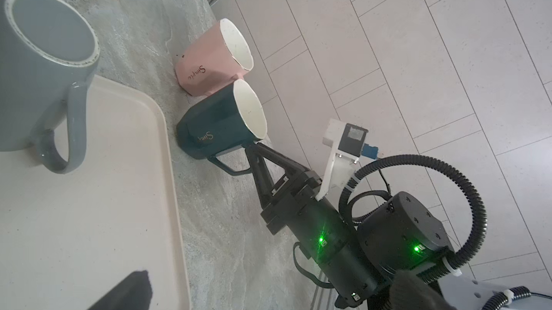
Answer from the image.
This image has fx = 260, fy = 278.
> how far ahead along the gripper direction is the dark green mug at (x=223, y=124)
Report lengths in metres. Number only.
0.235
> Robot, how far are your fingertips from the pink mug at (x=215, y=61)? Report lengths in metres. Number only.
0.334
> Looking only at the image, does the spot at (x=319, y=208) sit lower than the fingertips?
No.
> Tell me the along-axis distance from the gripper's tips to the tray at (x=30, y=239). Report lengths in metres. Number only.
0.084
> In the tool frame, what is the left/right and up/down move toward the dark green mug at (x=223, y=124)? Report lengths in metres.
left by 0.056 and down by 0.045
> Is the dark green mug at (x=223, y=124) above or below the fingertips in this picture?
Above.
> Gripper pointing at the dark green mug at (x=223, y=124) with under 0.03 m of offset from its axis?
No.
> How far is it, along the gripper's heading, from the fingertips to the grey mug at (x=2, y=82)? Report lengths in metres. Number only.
0.094
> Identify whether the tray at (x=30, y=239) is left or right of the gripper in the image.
left
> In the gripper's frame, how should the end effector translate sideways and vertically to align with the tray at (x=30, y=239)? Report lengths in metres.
left by 0.181 and down by 0.066
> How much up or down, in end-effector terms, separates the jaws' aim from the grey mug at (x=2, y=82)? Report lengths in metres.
up by 0.046
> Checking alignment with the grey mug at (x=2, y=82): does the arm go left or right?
left
